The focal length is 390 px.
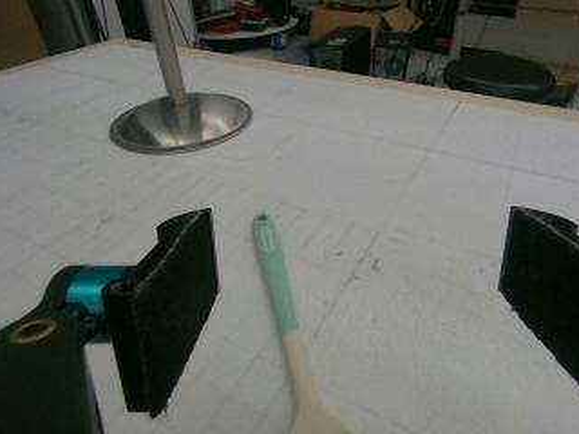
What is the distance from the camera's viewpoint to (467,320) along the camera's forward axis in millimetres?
205

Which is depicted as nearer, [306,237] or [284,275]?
[284,275]

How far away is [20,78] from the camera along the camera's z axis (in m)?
0.575

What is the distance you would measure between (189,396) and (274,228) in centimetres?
12.2

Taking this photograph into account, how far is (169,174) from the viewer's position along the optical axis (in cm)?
34.5

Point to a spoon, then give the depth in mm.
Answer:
[283, 317], 214 mm

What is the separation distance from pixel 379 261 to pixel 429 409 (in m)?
0.095

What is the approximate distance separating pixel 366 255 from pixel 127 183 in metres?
0.211

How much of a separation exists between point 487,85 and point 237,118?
85.8 cm

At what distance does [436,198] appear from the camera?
0.962 feet

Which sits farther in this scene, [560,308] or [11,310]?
[11,310]

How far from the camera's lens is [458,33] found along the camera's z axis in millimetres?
1750

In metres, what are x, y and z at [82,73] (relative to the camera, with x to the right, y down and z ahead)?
(-0.297, -0.207, 0.584)

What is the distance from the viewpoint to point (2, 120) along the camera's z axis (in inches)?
18.14

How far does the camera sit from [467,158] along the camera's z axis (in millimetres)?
337

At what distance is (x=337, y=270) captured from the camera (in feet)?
0.795

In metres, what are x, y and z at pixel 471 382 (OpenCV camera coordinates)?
(0.086, 0.078, 0.179)

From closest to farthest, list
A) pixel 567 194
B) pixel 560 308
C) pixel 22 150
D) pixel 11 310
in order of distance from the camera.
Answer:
pixel 560 308 → pixel 11 310 → pixel 567 194 → pixel 22 150
